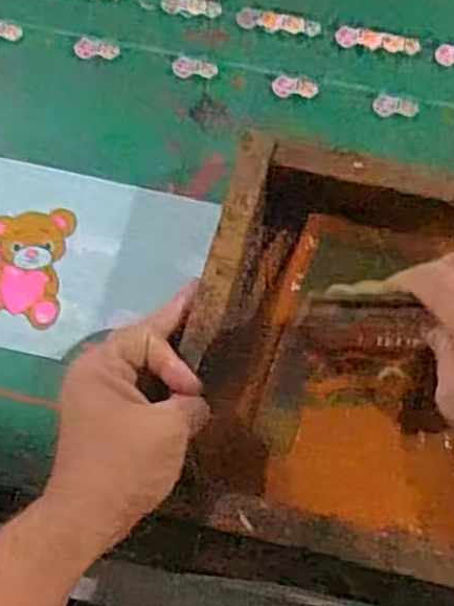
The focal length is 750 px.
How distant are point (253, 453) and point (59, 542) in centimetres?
14.8

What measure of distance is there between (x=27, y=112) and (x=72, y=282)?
0.148 metres

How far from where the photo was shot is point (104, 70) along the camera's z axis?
1.953 ft

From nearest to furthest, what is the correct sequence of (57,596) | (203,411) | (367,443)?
(57,596)
(203,411)
(367,443)

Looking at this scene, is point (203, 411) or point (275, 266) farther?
point (275, 266)

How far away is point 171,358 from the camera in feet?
1.496

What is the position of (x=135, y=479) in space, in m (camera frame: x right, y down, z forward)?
(-0.052, 0.102, 0.425)

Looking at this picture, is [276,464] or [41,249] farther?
[41,249]

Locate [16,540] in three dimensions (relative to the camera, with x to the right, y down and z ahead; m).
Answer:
(-0.112, 0.127, 0.394)

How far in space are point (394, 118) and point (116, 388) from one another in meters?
0.301

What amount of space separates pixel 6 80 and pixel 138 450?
32.9 cm

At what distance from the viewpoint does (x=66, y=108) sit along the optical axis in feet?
1.951

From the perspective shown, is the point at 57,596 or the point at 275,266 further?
the point at 275,266

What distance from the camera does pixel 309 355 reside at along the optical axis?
525 mm

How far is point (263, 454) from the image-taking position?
0.497 metres

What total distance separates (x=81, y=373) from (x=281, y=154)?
0.200m

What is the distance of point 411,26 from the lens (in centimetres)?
59.4

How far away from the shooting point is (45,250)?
0.550 m

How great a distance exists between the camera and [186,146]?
574 millimetres

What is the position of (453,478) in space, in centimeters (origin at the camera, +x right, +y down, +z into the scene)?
(14.6, 11.4, 47.6)

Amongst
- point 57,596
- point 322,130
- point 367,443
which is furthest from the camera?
point 322,130

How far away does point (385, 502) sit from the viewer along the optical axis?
482 mm

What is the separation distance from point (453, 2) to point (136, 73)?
0.824 feet
